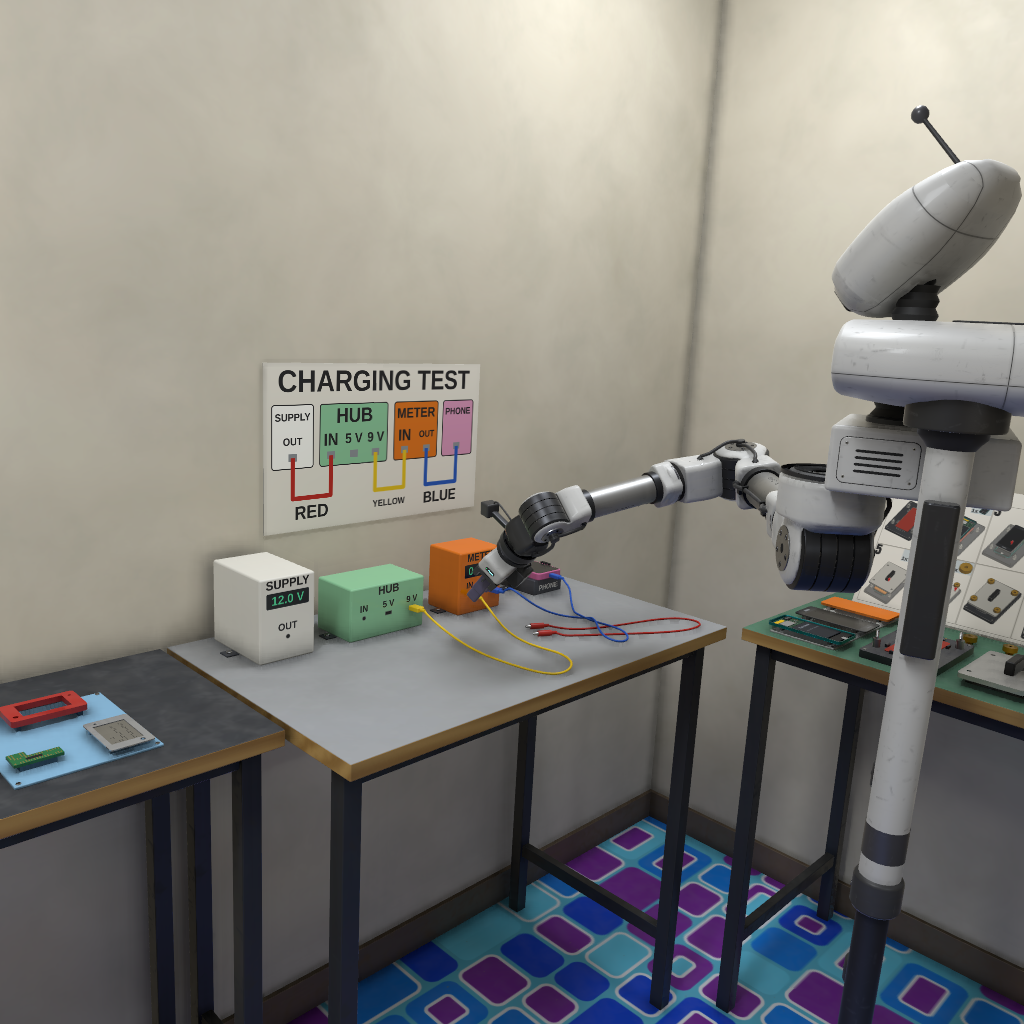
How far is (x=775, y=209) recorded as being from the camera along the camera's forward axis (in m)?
2.190

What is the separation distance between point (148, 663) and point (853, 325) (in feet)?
3.667

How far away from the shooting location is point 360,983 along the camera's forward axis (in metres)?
1.934

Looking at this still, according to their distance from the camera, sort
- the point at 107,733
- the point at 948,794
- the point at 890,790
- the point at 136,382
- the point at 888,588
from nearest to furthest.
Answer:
the point at 890,790 → the point at 107,733 → the point at 136,382 → the point at 888,588 → the point at 948,794

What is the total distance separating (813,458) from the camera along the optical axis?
219.1 cm

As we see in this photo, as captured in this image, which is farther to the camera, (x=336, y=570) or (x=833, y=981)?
(x=833, y=981)

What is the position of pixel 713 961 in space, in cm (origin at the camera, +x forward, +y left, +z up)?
(206.0, -45.9, -102.3)

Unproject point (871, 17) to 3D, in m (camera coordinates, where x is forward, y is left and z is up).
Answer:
(1.984, -0.788, 1.084)

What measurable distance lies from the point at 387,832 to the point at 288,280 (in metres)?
1.154

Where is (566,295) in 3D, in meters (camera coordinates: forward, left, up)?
(2.023, -0.122, 0.484)

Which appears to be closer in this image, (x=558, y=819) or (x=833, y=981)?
(x=833, y=981)

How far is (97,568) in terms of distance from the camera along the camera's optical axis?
1.391m

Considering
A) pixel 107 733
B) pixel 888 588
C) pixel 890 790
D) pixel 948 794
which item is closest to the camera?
pixel 890 790

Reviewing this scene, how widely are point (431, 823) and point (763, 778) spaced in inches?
36.14

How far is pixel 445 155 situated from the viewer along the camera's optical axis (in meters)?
1.716

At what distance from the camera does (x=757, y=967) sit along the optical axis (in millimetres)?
2049

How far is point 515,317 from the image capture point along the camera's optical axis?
192.3cm

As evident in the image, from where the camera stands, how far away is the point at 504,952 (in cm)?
205.3

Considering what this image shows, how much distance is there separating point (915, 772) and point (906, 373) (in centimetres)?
45.2

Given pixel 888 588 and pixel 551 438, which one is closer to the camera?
pixel 888 588

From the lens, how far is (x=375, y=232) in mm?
1636

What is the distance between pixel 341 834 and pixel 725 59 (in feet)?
6.605

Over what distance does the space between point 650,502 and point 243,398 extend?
70.0 cm
